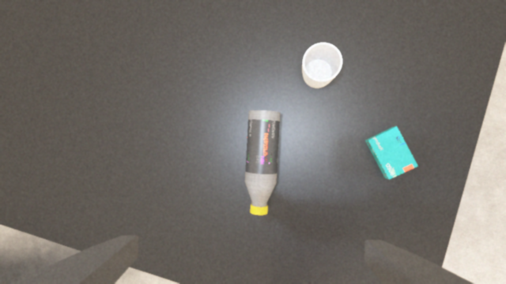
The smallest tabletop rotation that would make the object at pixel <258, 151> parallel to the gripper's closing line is 88 deg.
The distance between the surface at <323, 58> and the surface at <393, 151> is 20 cm.
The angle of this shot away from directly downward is 8 deg.
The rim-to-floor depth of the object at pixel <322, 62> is 7 cm.
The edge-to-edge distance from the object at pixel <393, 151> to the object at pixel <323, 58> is 12 cm.
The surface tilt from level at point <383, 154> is 0 deg.
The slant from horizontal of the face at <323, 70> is 0 deg.
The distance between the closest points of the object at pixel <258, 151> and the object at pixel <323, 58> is 7 cm.
